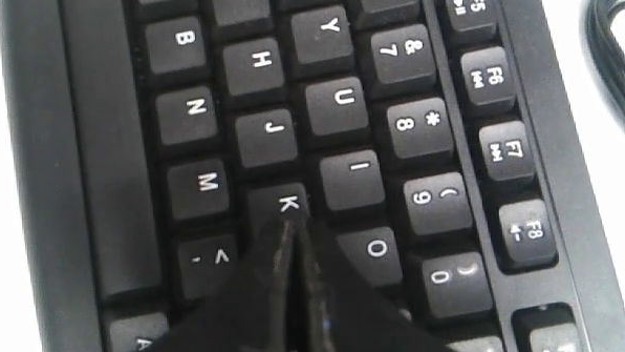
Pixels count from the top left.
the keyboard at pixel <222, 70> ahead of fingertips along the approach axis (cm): 3.0
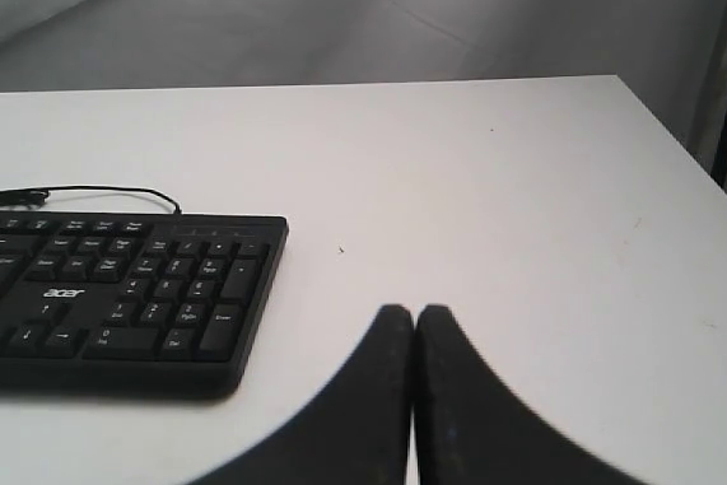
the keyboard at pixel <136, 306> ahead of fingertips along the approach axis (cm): 21.1
